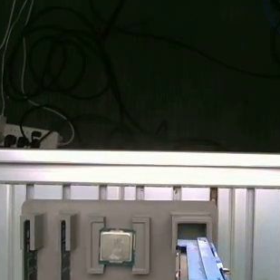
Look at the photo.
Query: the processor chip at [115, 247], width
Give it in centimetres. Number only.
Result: 3.6
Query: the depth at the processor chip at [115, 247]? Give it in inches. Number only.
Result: 14.4
